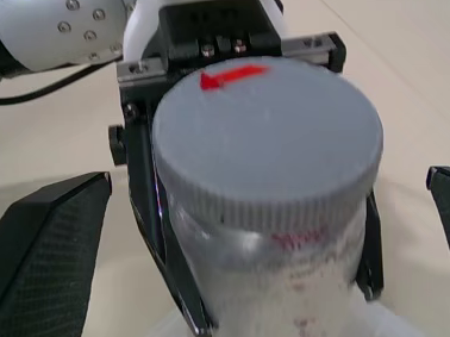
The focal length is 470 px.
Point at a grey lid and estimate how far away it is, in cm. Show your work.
Pixel: (273, 150)
Opposite edges: (154, 144), (381, 144)
Apparent span = 381 - 154 = 227 px
Actual span ~ 4.7 cm
Distance from the camera = focal length * actual span / apparent span = 470 * 4.7 / 227 = 9.7 cm
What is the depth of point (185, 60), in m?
0.152
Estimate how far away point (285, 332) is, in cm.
12.0
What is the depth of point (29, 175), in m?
0.343
